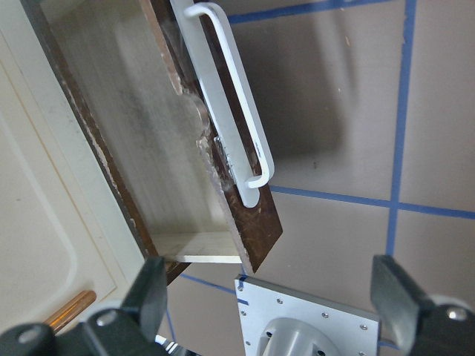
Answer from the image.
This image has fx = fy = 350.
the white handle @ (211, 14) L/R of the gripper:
left
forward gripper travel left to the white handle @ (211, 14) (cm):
14
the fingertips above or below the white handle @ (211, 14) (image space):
below
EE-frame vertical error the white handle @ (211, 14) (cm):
up: 14
